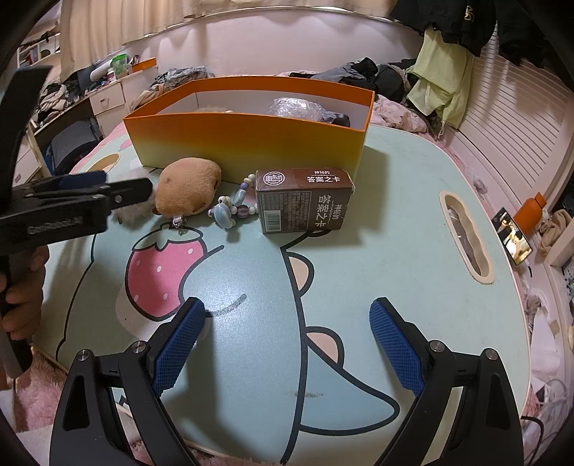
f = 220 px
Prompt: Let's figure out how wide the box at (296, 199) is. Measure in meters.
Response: ~0.055 m

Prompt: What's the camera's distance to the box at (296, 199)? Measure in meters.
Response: ~0.127 m

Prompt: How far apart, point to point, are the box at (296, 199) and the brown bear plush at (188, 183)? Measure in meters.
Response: ~0.080 m

